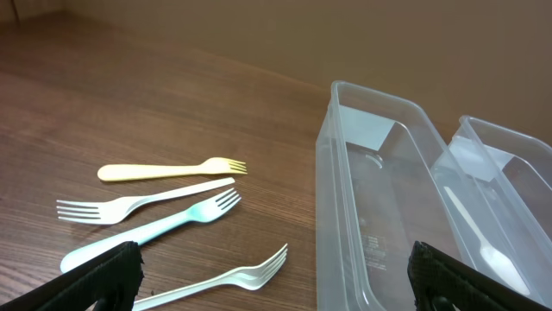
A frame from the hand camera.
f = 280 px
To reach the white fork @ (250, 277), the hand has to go left.
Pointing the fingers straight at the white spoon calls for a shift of 19 cm to the right and 12 cm down.
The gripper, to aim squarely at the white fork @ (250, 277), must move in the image down.
